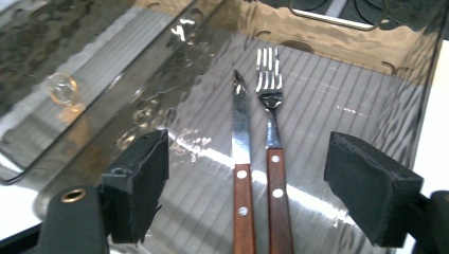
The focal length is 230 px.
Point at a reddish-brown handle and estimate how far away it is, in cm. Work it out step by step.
Pixel: (244, 217)
Edges: (234, 209), (252, 209)
Size in pixels = 252 - 234 = 18 px
Real size: about 1.3 cm
Depth = focal length * real size / size in pixels = 230 * 1.3 / 18 = 16.6 cm
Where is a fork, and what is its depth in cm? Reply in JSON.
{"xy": [268, 89], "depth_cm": 22.8}
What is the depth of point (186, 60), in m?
0.200
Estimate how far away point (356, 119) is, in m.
0.201
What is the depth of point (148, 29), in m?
0.305
